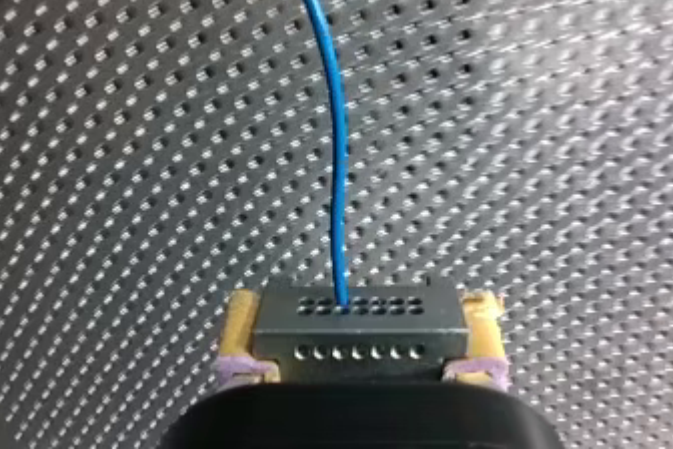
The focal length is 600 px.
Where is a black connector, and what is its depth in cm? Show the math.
Pixel: (359, 327)
Opposite edges: (251, 329), (465, 329)
Size in the image = 465 - 251 = 214 px
True size ~ 4.0 cm
Depth = focal length * true size / size in the image = 600 * 4.0 / 214 = 11.2 cm
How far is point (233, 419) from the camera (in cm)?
7.8
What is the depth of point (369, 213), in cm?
41.4
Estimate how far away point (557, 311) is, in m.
0.440
